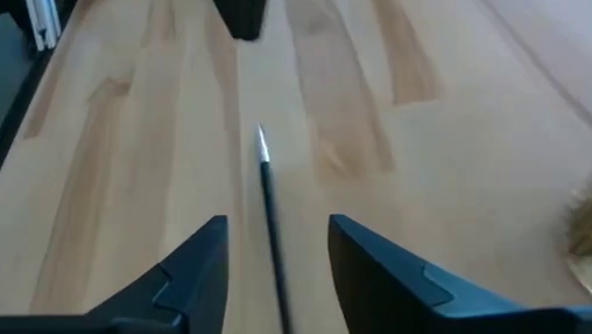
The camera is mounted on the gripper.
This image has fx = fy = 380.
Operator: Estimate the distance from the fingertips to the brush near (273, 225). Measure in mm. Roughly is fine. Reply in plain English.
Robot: The straight-line distance between the gripper tips and the brush near (273, 225) is 94 mm.
